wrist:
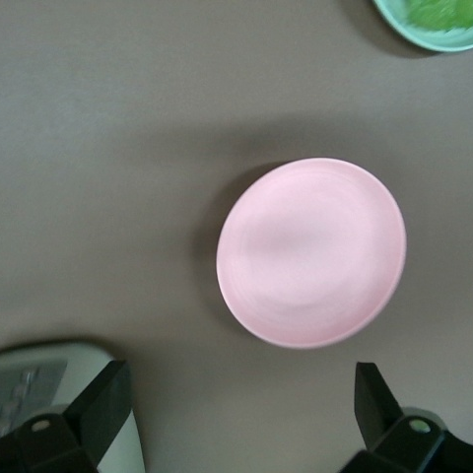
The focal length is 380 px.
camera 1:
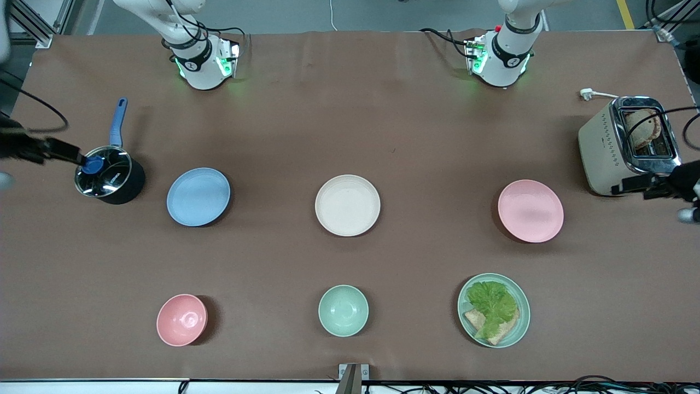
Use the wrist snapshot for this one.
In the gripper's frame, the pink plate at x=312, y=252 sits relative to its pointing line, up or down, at 2.7 centimeters up.
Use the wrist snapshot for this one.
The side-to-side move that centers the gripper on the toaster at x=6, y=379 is 20.8 centimeters left.
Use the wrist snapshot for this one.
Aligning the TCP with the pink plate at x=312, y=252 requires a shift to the right.
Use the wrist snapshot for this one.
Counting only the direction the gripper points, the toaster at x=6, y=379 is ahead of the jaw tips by 14.8 centimeters.
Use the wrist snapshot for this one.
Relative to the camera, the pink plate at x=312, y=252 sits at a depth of 41.1 centimeters.
